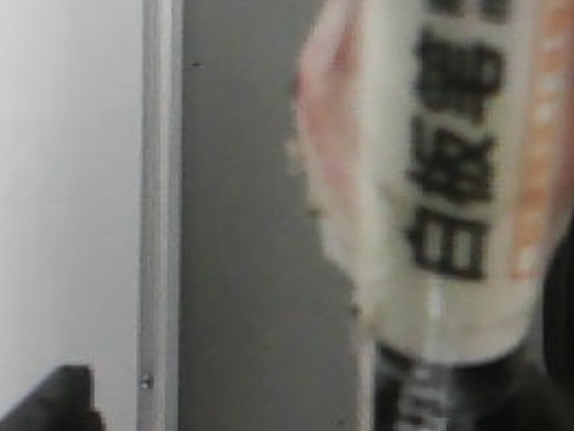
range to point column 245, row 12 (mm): 1036
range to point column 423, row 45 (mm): 79
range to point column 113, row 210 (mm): 376
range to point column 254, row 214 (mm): 1037
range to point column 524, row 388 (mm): 110
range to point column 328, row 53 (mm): 90
